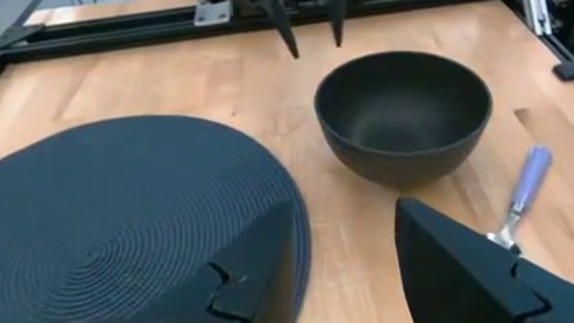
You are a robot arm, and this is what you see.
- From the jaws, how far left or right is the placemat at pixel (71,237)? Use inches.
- left 8.1 in
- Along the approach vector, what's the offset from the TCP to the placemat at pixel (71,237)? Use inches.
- 10.4 in
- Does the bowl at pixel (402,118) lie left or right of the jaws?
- right
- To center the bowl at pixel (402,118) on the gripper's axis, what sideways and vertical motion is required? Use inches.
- right 3.6 in, down 3.7 in
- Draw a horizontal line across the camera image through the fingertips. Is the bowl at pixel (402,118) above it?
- yes
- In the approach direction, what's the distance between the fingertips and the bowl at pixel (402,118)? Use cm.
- 34.9 cm
